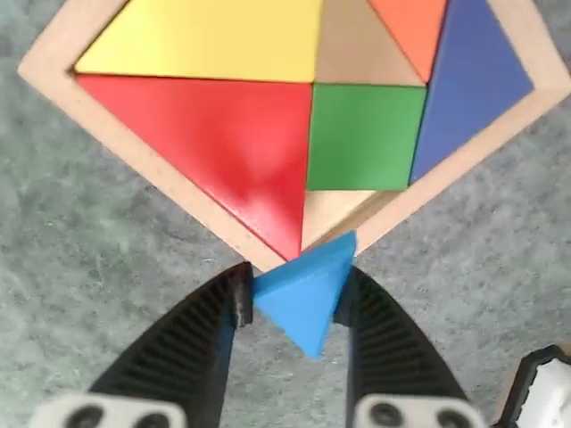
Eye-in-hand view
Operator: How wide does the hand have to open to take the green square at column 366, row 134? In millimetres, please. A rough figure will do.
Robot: I'd say 35 mm.
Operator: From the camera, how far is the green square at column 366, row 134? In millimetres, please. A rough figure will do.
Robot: Looks like 130 mm.
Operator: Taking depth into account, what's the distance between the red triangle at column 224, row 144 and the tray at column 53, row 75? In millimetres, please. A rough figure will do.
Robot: About 52 mm, straight-line.
